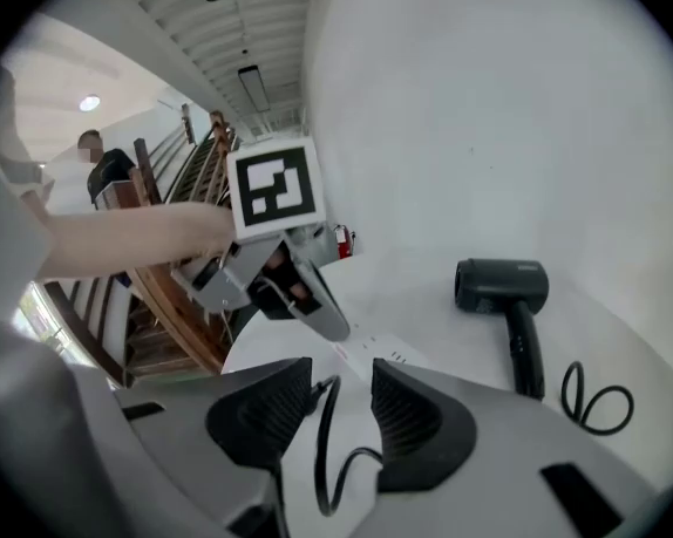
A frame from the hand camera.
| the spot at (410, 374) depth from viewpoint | 7.0 cm |
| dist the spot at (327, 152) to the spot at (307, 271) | 224.1 cm |
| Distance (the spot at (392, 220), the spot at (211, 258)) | 84.6 cm |
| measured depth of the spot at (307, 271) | 14.6 cm |
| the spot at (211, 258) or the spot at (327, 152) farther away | the spot at (327, 152) |
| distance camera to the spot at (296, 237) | 14.4 cm |
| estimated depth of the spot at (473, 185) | 33.7 cm |
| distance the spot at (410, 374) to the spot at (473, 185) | 47.0 cm |
